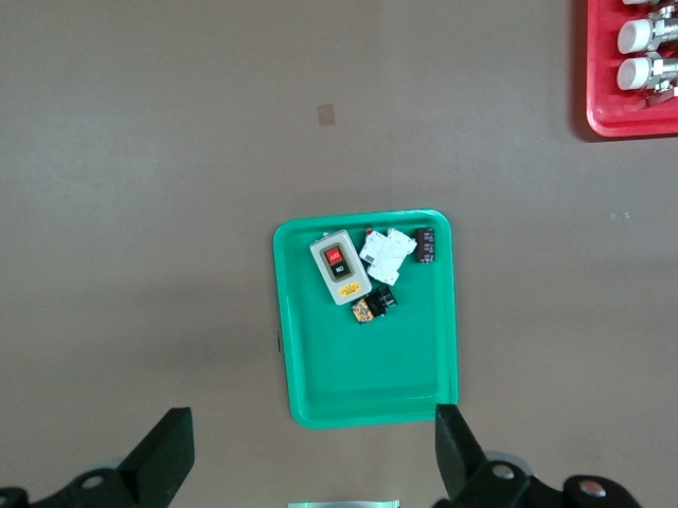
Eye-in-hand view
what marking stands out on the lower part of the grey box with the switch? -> a yellow label with dark print
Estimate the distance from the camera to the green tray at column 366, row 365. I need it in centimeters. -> 66.0
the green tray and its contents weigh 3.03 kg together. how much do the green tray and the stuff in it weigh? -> 3.03 kg
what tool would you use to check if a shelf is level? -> a spirit level
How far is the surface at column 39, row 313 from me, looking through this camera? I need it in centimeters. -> 65.0
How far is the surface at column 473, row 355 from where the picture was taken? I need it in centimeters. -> 66.1
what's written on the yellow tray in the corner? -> that corner tray is red, not yellow
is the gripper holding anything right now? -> no, its jaws are open and nothing is held between them.
